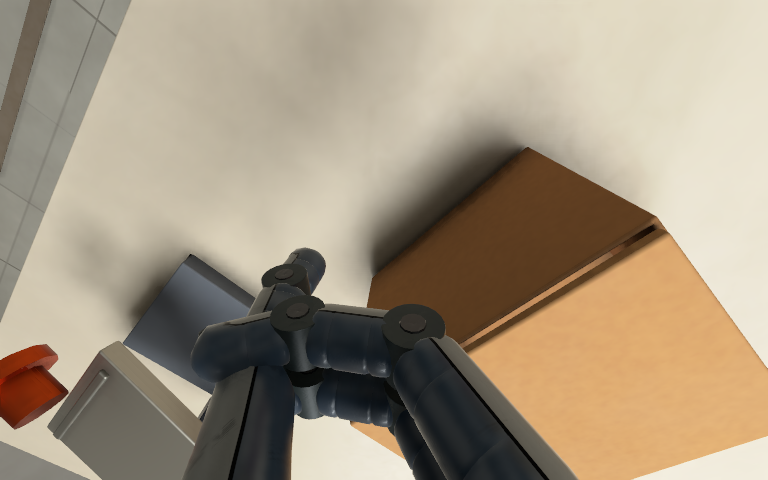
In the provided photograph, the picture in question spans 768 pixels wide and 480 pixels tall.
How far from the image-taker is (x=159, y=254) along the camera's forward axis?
310 mm

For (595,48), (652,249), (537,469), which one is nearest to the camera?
(537,469)

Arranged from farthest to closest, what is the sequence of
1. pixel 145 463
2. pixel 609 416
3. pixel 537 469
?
pixel 145 463 → pixel 609 416 → pixel 537 469

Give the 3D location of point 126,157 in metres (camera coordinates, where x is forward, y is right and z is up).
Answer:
(0.264, -0.225, 0.072)

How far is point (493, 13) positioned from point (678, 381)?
231mm

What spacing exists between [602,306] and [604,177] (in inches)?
6.60

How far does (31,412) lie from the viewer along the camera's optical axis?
0.21 m

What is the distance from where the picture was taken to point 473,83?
0.719ft

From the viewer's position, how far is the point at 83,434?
0.25 metres

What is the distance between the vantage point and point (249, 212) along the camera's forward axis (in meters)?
0.28

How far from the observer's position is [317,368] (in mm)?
83

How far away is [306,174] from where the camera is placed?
0.26 m

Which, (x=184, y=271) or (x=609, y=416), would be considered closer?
(x=609, y=416)

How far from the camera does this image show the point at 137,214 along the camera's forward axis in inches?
11.42

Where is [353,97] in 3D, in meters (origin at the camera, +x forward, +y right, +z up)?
(0.229, -0.023, 0.108)

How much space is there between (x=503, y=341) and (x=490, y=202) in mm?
113

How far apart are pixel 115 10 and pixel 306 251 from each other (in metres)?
1.30

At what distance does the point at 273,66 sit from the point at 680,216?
0.35 meters

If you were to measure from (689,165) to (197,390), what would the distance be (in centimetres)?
58.1

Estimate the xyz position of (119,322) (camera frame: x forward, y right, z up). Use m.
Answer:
(0.360, -0.315, -0.098)

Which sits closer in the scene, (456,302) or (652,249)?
(652,249)

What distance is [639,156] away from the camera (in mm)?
233

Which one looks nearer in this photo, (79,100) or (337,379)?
(337,379)
